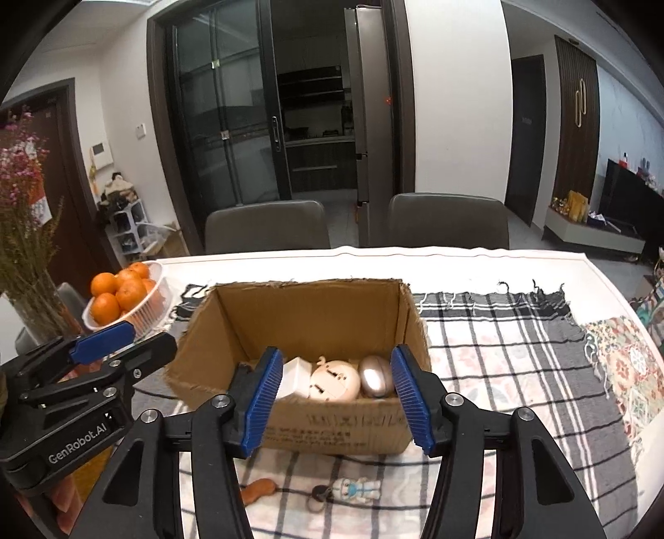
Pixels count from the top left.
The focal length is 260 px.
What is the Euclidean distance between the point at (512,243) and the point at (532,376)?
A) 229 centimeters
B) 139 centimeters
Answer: A
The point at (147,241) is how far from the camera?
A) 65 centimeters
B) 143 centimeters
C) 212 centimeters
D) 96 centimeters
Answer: B
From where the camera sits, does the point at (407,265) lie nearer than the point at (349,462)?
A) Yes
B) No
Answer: B
